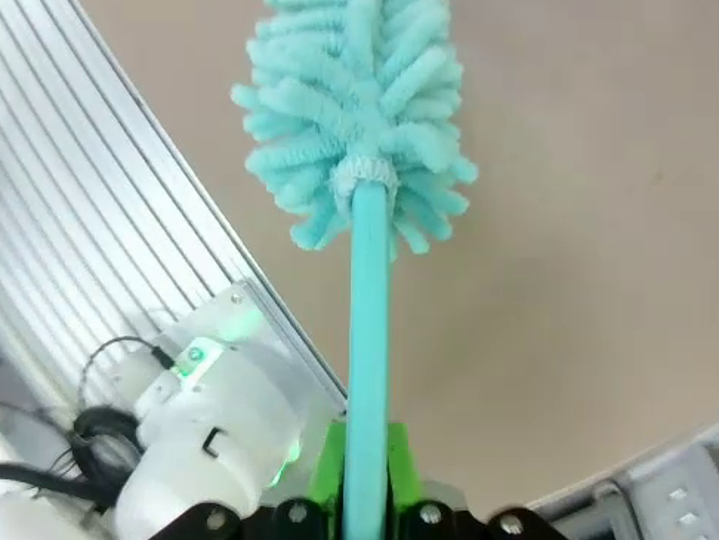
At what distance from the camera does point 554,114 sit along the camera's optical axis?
1.074ft

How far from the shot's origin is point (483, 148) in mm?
345

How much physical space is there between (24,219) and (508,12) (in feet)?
1.999

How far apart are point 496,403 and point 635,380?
11.3cm

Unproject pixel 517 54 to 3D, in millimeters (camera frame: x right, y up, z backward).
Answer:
(102, 139, -319)

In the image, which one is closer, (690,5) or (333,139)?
(333,139)

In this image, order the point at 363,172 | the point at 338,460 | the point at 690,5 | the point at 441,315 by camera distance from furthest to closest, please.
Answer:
the point at 441,315 > the point at 690,5 > the point at 363,172 > the point at 338,460

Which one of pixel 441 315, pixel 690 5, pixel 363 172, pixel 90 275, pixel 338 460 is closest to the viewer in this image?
pixel 338 460

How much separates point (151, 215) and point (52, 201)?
0.149 metres

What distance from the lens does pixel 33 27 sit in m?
0.505

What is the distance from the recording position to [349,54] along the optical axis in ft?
0.520

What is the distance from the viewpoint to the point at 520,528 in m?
0.094

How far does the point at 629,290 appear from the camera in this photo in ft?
1.162

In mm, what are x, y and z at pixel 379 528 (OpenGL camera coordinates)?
(5, -56, -107)

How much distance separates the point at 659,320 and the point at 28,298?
2.418ft

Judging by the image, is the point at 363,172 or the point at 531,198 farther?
the point at 531,198

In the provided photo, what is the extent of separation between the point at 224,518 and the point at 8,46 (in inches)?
26.09

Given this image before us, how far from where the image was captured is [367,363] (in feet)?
0.402

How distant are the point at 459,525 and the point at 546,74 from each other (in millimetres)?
301

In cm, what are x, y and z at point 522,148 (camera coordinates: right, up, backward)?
(10.8, 8.0, -34.0)

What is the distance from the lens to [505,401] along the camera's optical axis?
40.6cm

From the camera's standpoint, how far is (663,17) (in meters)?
0.287
